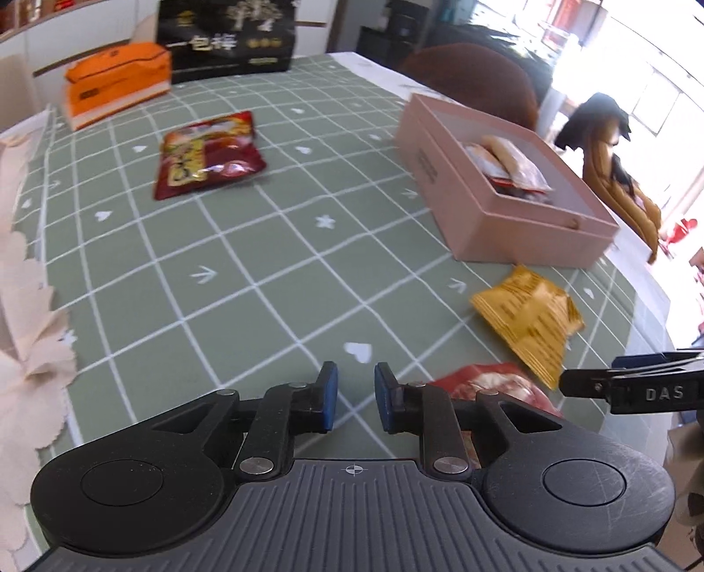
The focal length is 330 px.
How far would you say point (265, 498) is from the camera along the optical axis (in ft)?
0.166

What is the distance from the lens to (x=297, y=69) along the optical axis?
19.53 inches

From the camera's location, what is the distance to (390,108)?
0.440 meters

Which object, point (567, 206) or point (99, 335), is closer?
point (99, 335)

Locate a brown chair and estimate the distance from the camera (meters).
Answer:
(475,74), 0.861 meters

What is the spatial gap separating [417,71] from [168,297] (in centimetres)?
115.5

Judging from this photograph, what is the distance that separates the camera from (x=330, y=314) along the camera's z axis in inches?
7.80

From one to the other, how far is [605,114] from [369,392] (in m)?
2.070

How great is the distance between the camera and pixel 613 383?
0.432 ft

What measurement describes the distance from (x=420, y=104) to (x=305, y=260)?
21.8 centimetres

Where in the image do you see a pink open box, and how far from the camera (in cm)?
[505, 229], 23.3 cm

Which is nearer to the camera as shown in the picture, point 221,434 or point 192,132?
point 221,434

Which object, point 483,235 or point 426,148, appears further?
point 426,148

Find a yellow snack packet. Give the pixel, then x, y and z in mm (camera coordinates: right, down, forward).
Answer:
(533, 320), at (122, 20, 198)

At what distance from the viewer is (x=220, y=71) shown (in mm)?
409

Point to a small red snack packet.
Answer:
(492, 383)

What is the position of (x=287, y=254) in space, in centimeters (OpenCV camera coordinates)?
(-4.4, -2.4, 21.8)

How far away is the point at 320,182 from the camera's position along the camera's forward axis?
277 mm

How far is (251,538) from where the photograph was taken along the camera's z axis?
0.132 ft

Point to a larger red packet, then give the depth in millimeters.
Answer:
(206, 154), 245 millimeters

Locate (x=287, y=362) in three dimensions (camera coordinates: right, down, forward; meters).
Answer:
(-0.035, 0.039, 0.172)

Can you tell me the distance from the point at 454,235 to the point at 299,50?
1381 millimetres

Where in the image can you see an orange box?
(115, 83)
